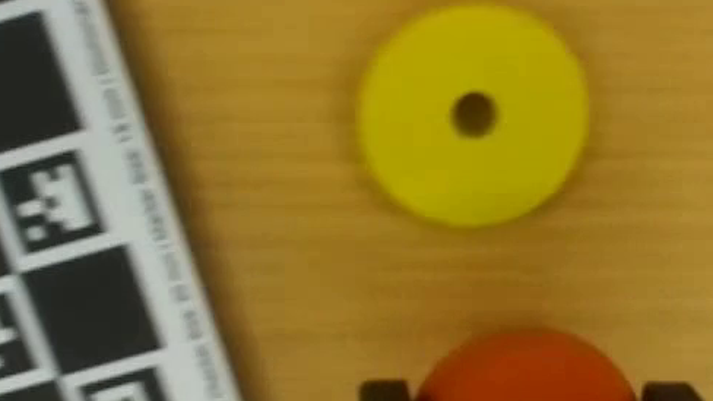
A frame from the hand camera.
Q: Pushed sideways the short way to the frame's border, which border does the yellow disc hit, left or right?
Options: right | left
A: right
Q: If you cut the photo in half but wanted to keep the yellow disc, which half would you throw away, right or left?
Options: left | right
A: left
